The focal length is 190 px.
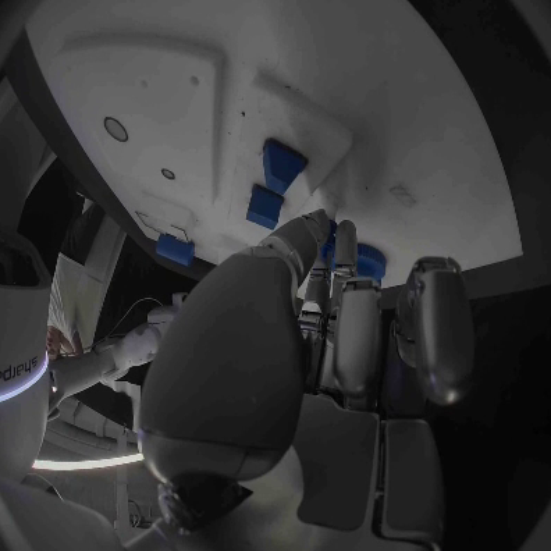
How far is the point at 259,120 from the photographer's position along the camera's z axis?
0.08 metres

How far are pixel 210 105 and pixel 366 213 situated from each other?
0.369ft

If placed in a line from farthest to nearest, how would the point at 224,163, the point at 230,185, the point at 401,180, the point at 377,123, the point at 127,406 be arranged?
the point at 127,406
the point at 230,185
the point at 224,163
the point at 401,180
the point at 377,123

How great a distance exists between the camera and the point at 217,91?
0.07 m

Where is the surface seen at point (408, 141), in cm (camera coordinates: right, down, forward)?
(6.3, -5.2, 6.8)

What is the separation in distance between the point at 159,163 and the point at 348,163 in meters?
0.13

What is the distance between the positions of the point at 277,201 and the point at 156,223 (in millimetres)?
166

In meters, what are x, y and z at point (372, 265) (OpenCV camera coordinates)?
(0.088, -0.008, 0.159)

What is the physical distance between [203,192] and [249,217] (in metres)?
0.05

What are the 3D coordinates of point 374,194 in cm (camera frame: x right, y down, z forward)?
(6.3, -4.2, 10.6)

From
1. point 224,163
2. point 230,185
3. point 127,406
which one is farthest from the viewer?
point 127,406

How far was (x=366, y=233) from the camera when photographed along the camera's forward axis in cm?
14.2

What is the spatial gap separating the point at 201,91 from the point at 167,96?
0.02 metres

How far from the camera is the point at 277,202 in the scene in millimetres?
122

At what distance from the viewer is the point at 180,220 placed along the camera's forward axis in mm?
190

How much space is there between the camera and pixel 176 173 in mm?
127

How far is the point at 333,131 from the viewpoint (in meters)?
0.07

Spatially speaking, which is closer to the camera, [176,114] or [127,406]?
[176,114]

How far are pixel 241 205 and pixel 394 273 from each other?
0.17 meters

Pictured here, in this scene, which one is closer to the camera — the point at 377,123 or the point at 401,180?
the point at 377,123

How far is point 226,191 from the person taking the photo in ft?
0.49

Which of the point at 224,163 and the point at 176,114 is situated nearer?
the point at 176,114

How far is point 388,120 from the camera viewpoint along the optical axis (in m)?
0.06
